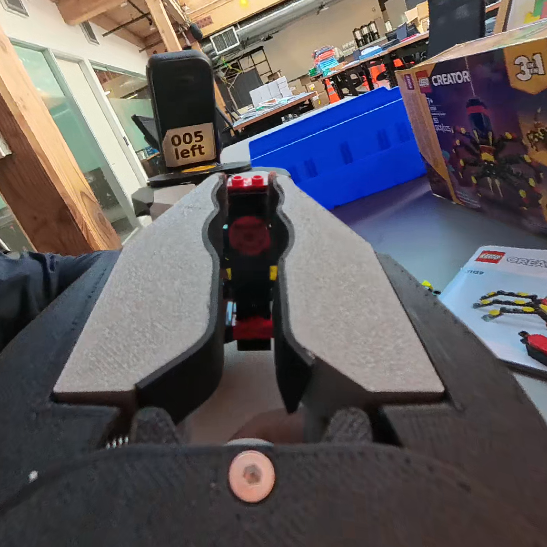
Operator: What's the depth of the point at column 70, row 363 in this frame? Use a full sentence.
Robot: The point at column 70, row 363 lies at roughly 7 cm from the camera.
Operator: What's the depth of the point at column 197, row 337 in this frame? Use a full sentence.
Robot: The point at column 197, row 337 lies at roughly 7 cm from the camera.
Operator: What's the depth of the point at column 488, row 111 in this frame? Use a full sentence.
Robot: The point at column 488, row 111 lies at roughly 26 cm from the camera.
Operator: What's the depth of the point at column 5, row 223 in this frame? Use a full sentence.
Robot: The point at column 5, row 223 lies at roughly 302 cm from the camera.
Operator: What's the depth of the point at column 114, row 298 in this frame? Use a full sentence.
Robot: The point at column 114, row 298 lies at roughly 8 cm from the camera.
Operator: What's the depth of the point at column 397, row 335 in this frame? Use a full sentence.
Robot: The point at column 397, row 335 lies at roughly 8 cm from the camera.
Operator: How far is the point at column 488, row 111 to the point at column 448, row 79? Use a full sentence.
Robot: A straight line from the point at column 488, row 111 to the point at column 448, row 79 would be 5 cm long.
